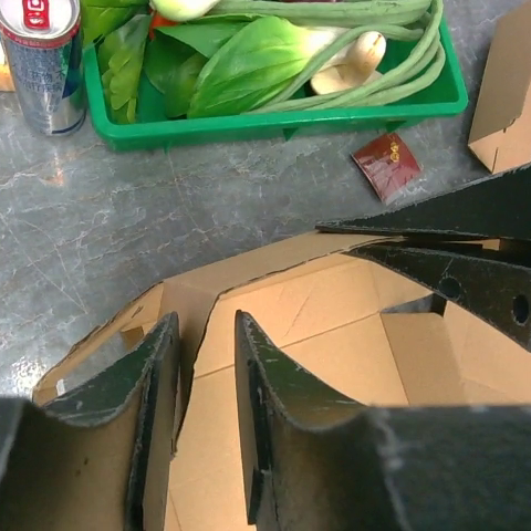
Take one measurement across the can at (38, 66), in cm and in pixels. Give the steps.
Real size ~ 4.8 cm
Opposite edges: (10, 69), (82, 63)
Apparent size = sqrt((82 - 10)**2 + (69 - 63)**2) = 72 px
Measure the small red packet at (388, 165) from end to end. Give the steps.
Real size ~ 6.0 cm
Opposite edges: (372, 141), (403, 187)
Apparent size = sqrt((403 - 372)**2 + (187 - 141)**2) = 55 px
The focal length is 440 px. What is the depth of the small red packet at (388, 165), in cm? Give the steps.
Distance from the camera = focal length * real size / apparent size = 440 * 6.0 / 55 = 48.0 cm
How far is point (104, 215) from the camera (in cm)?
38.5
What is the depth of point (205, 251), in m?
0.404
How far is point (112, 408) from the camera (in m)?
0.072
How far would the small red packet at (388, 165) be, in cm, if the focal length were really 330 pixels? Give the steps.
Distance from the camera = focal length * real size / apparent size = 330 * 6.0 / 55 = 36.0 cm
